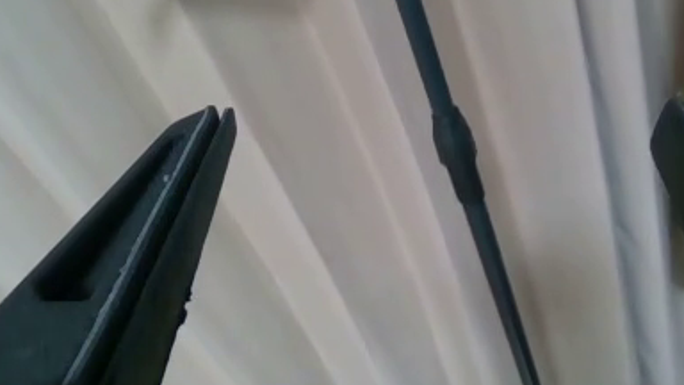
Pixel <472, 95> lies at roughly 0.707 m from the camera.
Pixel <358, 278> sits 0.858 m from the camera.
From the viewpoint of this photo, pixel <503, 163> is 0.766 m away.
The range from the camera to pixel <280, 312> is 0.955 m.
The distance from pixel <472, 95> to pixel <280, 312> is 0.472 m.
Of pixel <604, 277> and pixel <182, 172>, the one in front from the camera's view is pixel <182, 172>.
